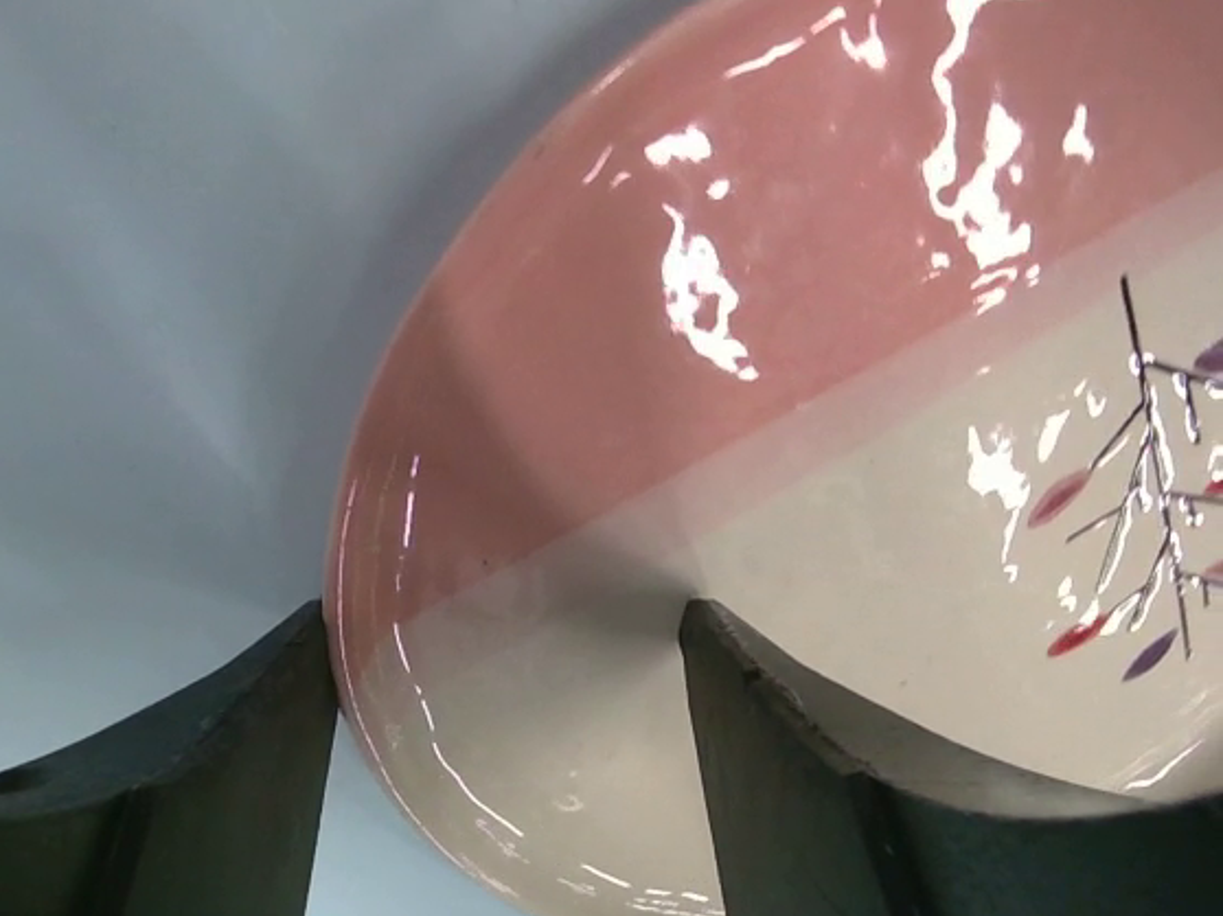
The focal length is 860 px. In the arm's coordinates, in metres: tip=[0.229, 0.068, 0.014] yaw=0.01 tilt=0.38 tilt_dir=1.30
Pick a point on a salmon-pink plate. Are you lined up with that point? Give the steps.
Salmon-pink plate: pixel (825, 334)
Spot straight below the gripper: (524, 606)
Gap right in the picture ≈ 0.045 m
Gap up in the picture ≈ 0.048 m
Picture right, in the arm's axes = (cos(yaw), sin(yaw)) = (cos(0.01), sin(0.01)) = (1.000, 0.010)
Picture up, in the arm's axes = (-sin(yaw), cos(yaw)) = (-0.010, 1.000)
Move = gap right × picture right + gap up × picture up = 0.045 × (1.000, 0.010) + 0.048 × (-0.010, 1.000) = (0.045, 0.048) m
Goal = tip + move = (0.229, 0.068) + (0.045, 0.048) = (0.274, 0.116) m
Distance to move = √(0.045² + 0.048²) = 0.066 m
Lined up (within 0.02 m)? 0.066 ≥ 0.02, so no
